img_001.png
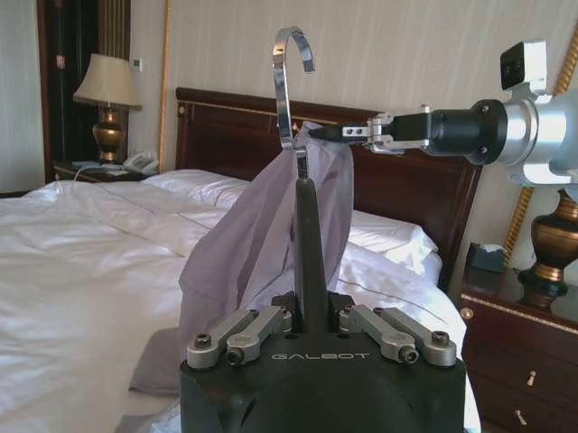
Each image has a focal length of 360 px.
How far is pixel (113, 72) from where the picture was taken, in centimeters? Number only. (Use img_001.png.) 237
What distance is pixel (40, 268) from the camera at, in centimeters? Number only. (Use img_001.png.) 98
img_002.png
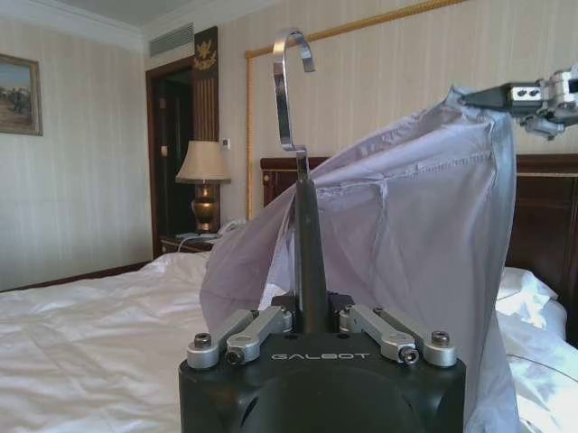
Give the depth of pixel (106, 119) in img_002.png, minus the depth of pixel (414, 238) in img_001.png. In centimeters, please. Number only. 189
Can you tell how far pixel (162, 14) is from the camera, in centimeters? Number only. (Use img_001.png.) 245
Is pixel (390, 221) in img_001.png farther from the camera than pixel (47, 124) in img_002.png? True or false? false
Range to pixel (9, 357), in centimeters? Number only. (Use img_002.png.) 95
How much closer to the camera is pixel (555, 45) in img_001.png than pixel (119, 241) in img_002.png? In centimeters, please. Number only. 220
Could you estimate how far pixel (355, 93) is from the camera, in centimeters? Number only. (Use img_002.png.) 219
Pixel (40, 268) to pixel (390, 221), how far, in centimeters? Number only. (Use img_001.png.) 146
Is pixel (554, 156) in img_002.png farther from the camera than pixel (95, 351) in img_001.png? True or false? true
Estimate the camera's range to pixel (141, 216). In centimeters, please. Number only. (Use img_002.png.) 386
